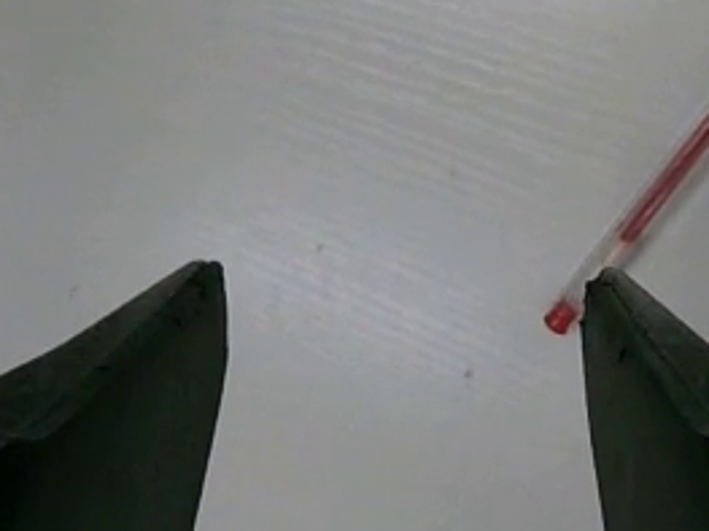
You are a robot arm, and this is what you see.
I'd like the distance from the camera to the spot at (x=122, y=144). I need it in metres. Return JSON. Answer: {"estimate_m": 0.356}
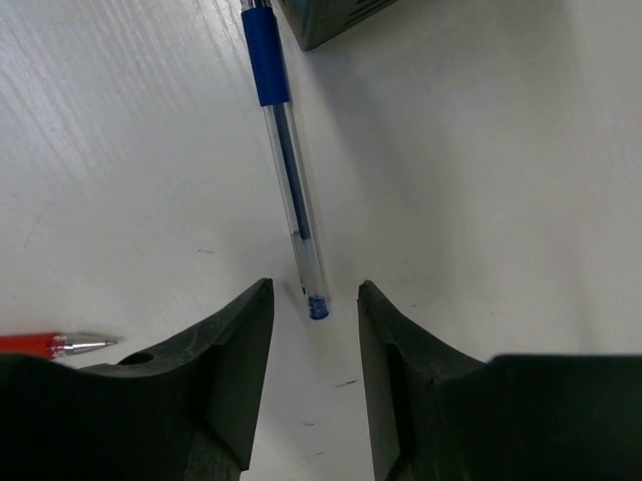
I'd like the distance from the camera to the spot at (x=297, y=339). I need it in metres. Return JSON. Answer: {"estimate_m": 0.169}
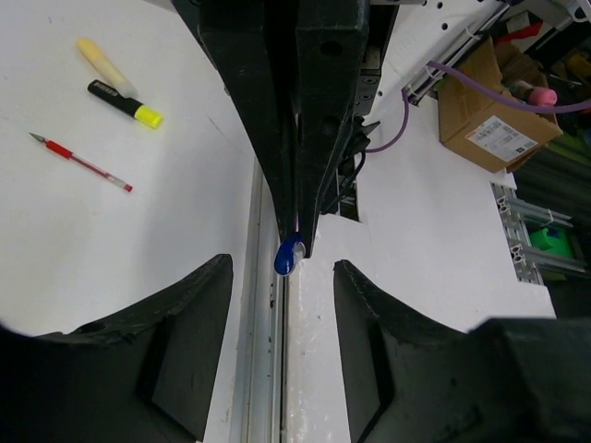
I'd like the distance from the camera to the spot at (x=376, y=169). I need it in metres. Return JSON. Answer: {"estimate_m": 0.691}
